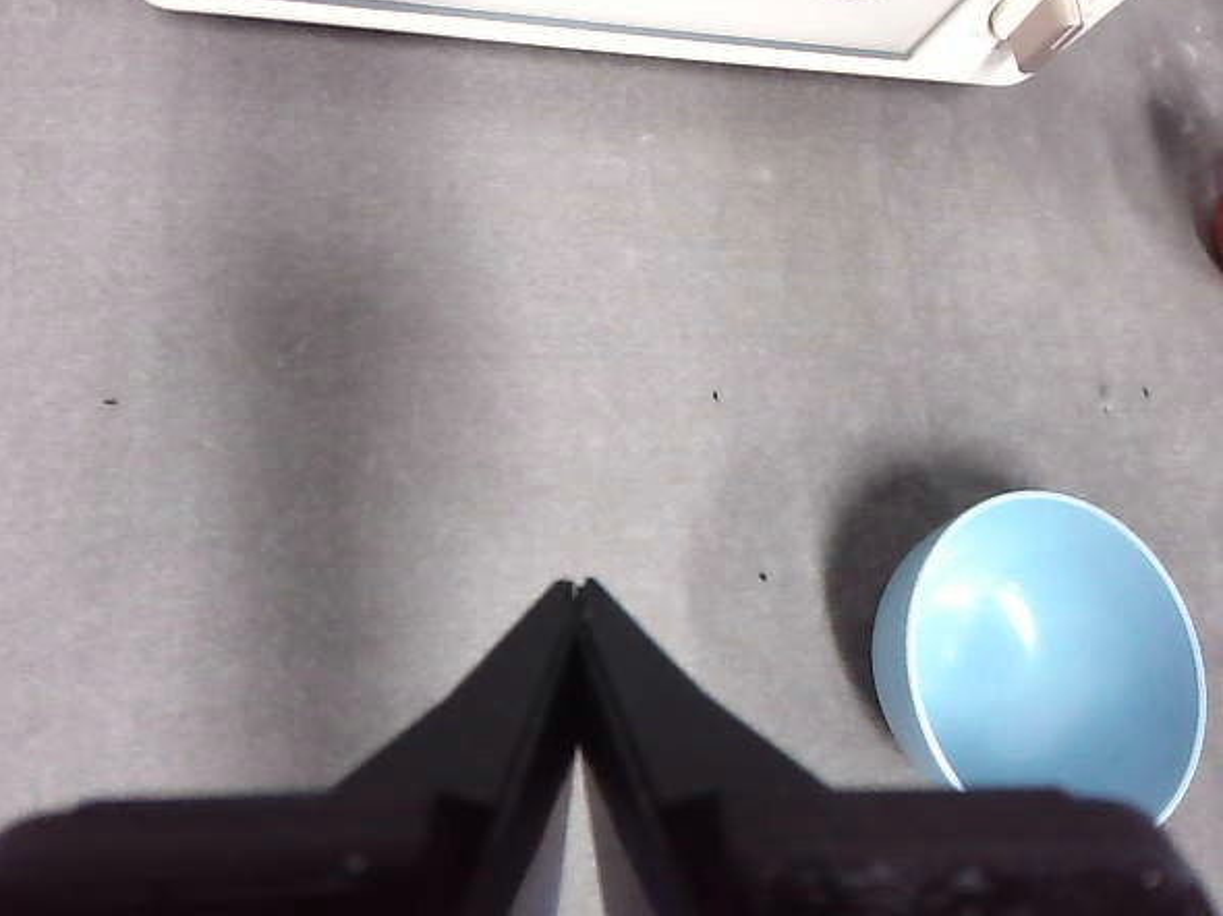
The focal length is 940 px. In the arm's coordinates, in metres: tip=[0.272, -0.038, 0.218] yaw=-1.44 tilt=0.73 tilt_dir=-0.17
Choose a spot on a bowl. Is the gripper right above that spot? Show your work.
Bowl: at (1037, 647)
Going straight down, the gripper lands at: (417, 707)
Error right in the image ≈ 0.247 m
Error up in the image ≈ 0.025 m
Image right, in the arm's axes = (cos(yaw), sin(yaw)) = (cos(-1.44), sin(-1.44)) = (0.130, -0.991)
Image up, in the arm's axes = (-sin(yaw), cos(yaw)) = (0.991, 0.130)
Move = error right × image right + error up × image up = 0.247 × (0.130, -0.991) + 0.025 × (0.991, 0.130) = (0.057, -0.242) m
Goal = tip + move = (0.272, -0.038) + (0.057, -0.242) = (0.329, -0.280) m
Length of the move = √(0.057² + (-0.242)²) = 0.249 m
Lined up (within 0.02 m)? 0.249 ≥ 0.02, so no
